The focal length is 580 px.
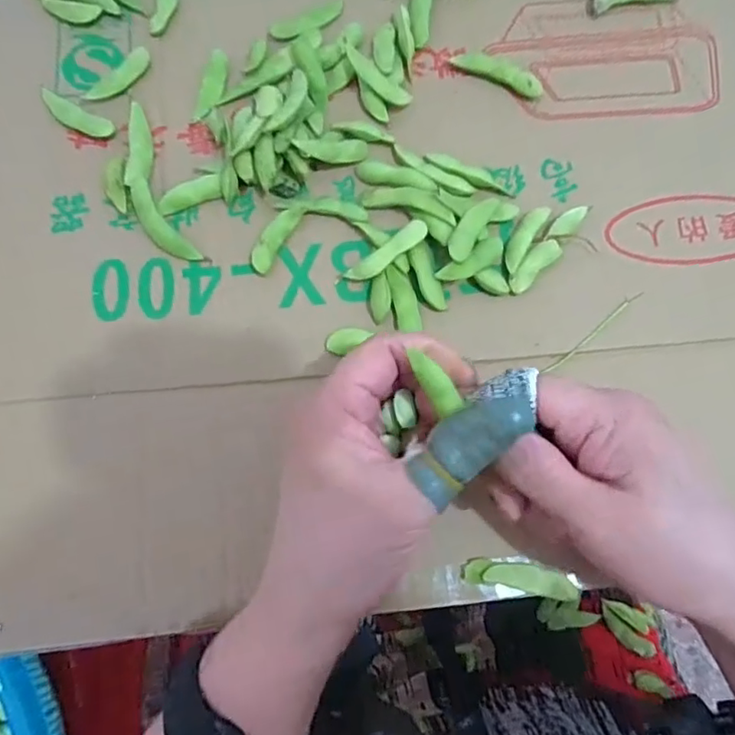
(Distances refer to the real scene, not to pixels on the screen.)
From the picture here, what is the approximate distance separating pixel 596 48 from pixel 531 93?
0.187 feet

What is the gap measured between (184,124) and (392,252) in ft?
0.48

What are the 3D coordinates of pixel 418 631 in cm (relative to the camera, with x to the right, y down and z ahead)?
(4.7, 24.2, 53.1)

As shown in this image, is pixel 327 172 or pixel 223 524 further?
pixel 327 172

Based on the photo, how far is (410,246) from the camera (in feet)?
1.00

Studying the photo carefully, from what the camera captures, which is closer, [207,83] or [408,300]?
[408,300]

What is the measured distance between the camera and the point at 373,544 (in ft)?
0.68

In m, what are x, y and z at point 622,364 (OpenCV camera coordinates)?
(0.132, -0.002, 0.301)

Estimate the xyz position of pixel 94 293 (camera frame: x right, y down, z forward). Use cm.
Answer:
(-14.4, -3.9, 30.6)

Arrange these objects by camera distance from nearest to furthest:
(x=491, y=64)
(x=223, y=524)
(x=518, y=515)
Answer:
(x=518, y=515), (x=223, y=524), (x=491, y=64)

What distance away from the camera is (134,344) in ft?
0.99

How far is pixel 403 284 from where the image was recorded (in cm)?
31.0

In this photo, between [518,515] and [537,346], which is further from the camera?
[537,346]

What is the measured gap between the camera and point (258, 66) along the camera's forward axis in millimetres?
340

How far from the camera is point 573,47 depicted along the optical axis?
1.158 feet

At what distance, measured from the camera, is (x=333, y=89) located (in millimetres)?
341

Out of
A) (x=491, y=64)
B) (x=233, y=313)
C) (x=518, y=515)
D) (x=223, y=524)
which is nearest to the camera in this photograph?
(x=518, y=515)

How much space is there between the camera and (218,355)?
0.995ft

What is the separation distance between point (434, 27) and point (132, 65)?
0.18 metres

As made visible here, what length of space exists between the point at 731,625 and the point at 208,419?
0.769 ft

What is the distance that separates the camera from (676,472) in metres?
0.21

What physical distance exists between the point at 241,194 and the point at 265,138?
0.03m

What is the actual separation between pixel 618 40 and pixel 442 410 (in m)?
0.28
